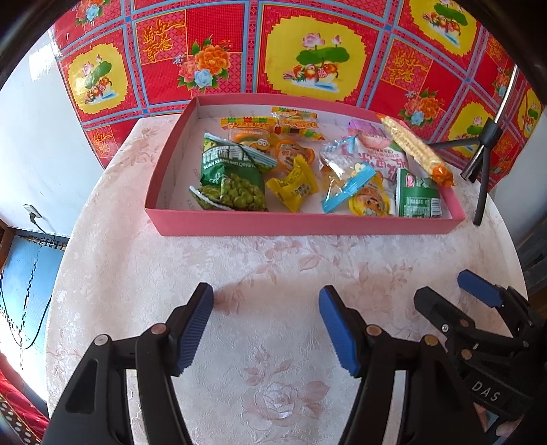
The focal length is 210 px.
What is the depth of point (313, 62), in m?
0.171
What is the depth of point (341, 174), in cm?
14.4
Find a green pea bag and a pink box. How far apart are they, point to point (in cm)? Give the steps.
Green pea bag: pixel (232, 182), depth ≈ 12.3 cm
Pink box: pixel (188, 128), depth ≈ 18.7 cm
Gap in the image plane ≈ 9.7 cm
Depth gap = 18.7 - 12.3 = 6.4 cm
Total distance = sqrt(gap in the image plane^2 + depth gap^2) = sqrt(9.7^2 + 6.4^2) = 11.6 cm
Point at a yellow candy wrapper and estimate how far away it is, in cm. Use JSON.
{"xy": [299, 184], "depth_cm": 14.1}
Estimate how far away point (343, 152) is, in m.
0.147
